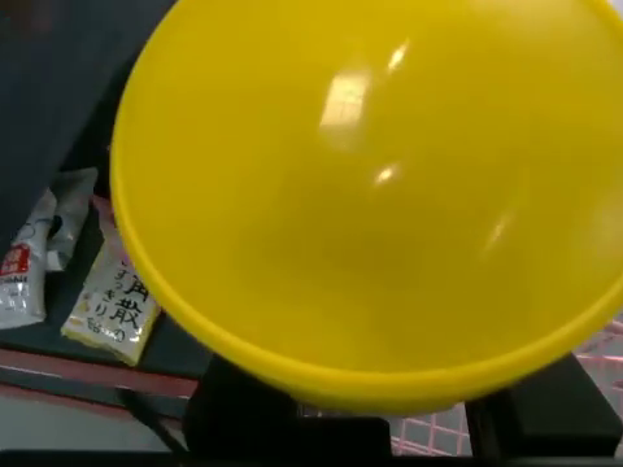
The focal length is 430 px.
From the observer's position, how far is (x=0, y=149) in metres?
0.168

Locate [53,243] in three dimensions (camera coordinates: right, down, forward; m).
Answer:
(-0.386, 0.015, 0.661)

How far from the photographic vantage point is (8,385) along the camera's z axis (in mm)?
1101

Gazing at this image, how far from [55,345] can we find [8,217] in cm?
52.5

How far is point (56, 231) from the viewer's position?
0.673 m

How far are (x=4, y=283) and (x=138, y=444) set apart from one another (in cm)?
57.5

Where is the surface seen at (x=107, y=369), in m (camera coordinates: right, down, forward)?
(-0.273, 0.182, 0.584)

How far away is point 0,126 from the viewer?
16.8 centimetres

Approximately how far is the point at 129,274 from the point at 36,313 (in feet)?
0.510

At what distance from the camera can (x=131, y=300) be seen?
58.6cm

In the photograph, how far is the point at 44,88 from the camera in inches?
7.19

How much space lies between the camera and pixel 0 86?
170 millimetres

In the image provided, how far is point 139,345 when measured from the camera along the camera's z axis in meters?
0.566

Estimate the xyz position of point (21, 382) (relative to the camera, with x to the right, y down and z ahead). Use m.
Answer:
(-0.726, 0.374, 1.107)

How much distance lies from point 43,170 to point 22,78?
3.7 centimetres

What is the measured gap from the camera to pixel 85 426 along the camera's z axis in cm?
106.1

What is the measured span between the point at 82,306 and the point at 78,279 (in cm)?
7.3
